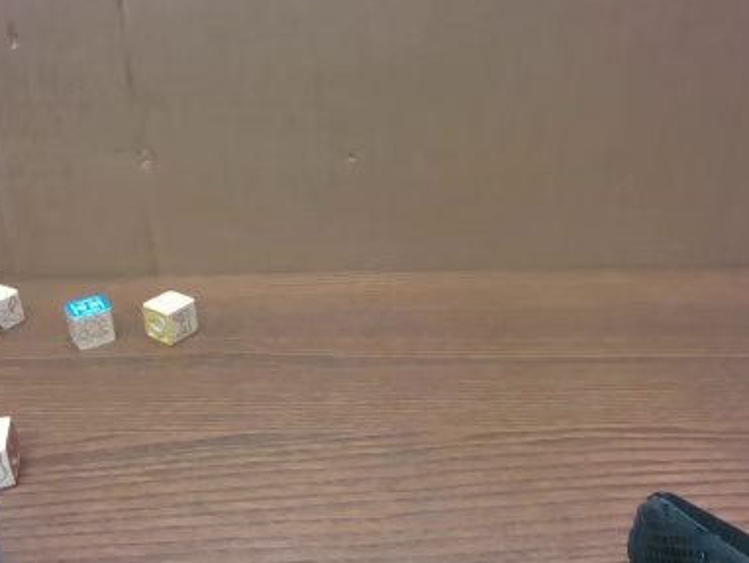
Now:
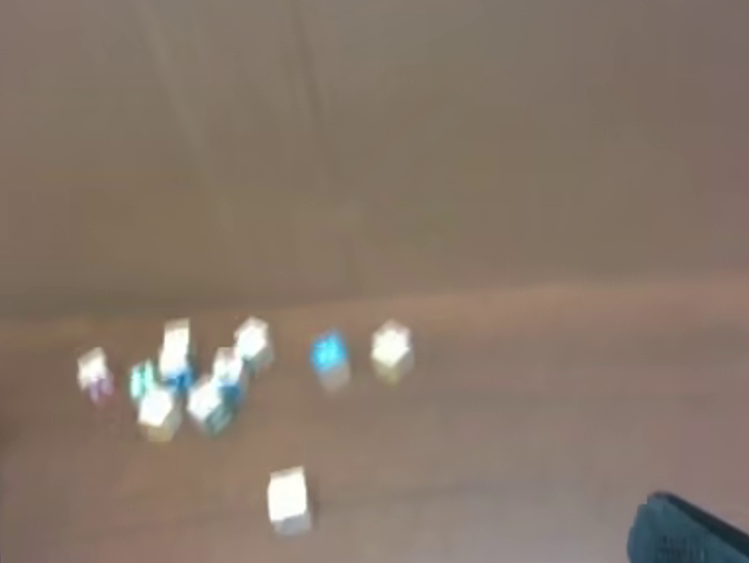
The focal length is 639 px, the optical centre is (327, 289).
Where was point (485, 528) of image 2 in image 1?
[254, 483]
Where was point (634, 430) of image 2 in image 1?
[442, 392]
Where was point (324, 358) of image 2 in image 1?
[84, 307]
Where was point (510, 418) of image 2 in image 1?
[303, 380]
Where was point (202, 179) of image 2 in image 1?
out of view
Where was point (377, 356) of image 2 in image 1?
[152, 309]
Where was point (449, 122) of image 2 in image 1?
[268, 66]
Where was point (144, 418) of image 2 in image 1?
out of view
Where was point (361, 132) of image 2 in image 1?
[171, 63]
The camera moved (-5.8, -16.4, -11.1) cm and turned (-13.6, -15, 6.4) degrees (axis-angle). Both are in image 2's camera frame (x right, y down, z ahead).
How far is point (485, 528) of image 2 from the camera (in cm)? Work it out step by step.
Same point in image 1: (254, 483)
Lens distortion: small
Corrected for the turn = (254, 483) rotated by (13.6, 15, -6.4) degrees = (435, 323)
Shift in y = 323 - 528 = -205 px
Pixels from centre = 323 - 289 = 34 px
Depth = (focal length * move down - pixels from centre * move ahead) / shift = (639 * (-16.4) - 34 * (-11.1)) / (-205) = (-10479.6 - (-377.4)) / (-205) = -10102.2 / (-205) = 49.3 cm
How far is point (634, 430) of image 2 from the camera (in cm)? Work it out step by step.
Same point in image 1: (442, 392)
Lens distortion: small
Corrected for the turn = (442, 392) rotated by (13.6, 15, -6.4) degrees = (630, 217)
Shift in y = 217 - 430 = -213 px
Pixels from centre = 217 - 289 = -72 px
Depth = (focal length * move down - pixels from centre * move ahead) / shift = (639 * (-16.4) - (-72) * (-11.1)) / (-213) = (-10479.6 - 799.2) / (-213) = -11278.8 / (-213) = 53.0 cm
